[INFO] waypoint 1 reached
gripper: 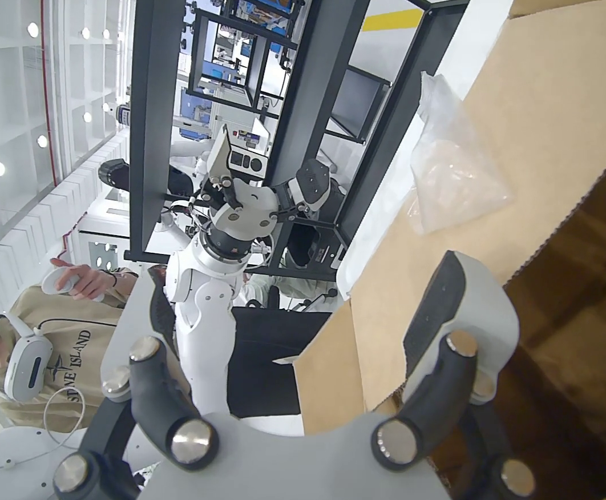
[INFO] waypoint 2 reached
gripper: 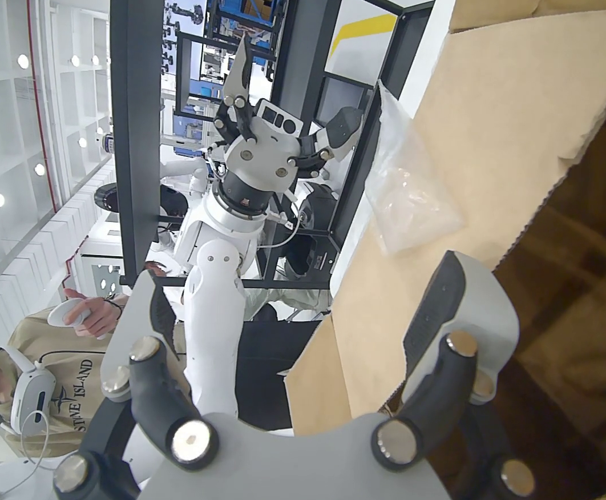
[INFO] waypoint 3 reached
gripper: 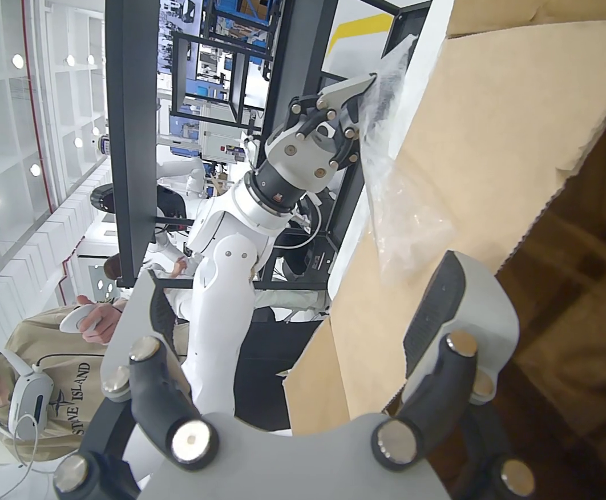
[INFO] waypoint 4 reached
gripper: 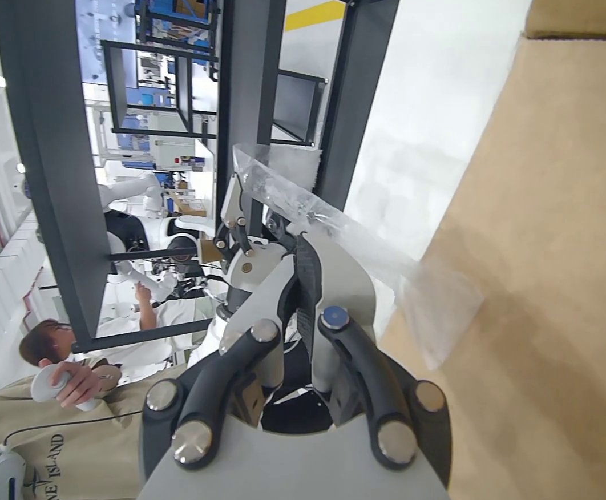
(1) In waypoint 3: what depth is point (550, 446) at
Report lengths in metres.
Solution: 0.208 metres.
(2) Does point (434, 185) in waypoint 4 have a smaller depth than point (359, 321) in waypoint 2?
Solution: Nope.
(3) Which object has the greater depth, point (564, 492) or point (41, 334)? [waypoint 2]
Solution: Point (41, 334).
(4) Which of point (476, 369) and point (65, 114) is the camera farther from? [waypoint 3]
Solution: Point (65, 114).
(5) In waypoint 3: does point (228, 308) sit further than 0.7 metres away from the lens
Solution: Nope.
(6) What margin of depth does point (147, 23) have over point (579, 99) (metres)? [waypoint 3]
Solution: 0.443 metres.
